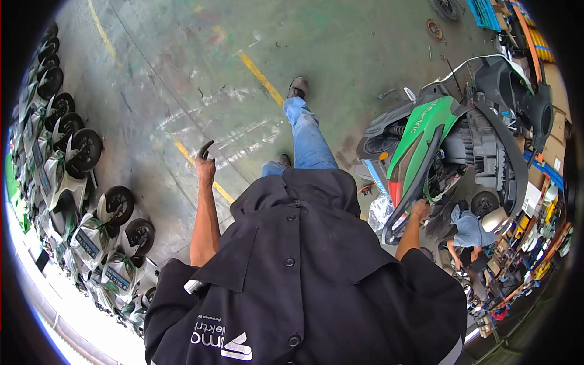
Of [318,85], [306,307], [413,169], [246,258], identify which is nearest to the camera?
[306,307]

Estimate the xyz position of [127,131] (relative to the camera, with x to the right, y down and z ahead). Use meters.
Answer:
(-1.488, -0.445, 1.155)

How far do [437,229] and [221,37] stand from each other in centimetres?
262.2

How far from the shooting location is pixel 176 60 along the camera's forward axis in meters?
0.982

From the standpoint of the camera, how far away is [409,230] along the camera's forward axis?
1.612ft

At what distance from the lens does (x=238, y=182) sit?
1.454 m

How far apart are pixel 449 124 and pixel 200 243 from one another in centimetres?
101.3

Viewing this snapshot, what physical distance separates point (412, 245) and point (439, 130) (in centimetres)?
50.2

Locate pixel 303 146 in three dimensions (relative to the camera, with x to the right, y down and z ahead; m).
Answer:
(0.041, -0.132, 0.712)

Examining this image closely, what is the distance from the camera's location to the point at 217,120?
1.235m

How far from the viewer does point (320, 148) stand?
665 millimetres

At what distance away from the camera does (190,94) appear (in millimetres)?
1126

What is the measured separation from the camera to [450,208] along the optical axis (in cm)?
147.5

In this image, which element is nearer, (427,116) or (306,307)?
(306,307)

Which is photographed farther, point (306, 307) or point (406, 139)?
point (406, 139)

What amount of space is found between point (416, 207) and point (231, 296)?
2.170ft

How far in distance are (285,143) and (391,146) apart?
0.734 meters

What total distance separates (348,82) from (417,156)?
84.1 cm

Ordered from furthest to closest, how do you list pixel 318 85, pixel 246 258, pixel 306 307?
pixel 318 85, pixel 246 258, pixel 306 307

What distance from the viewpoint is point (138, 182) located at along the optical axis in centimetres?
140.4

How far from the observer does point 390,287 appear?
17.5cm

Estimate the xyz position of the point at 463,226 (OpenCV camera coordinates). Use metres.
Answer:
(1.867, 0.497, 1.365)

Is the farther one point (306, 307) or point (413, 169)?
point (413, 169)
